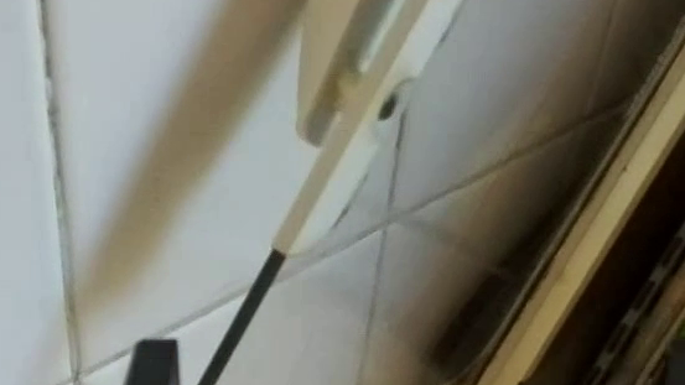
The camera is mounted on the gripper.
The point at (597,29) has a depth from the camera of 32.5 centimeters.
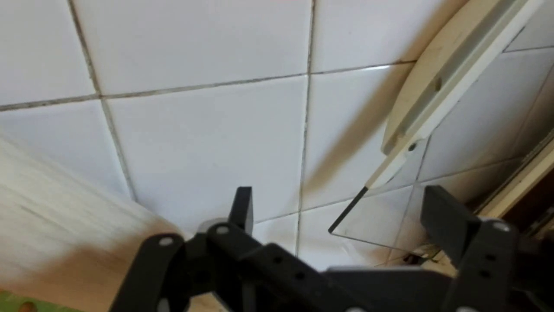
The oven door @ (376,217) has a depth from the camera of 28.7 centimeters.
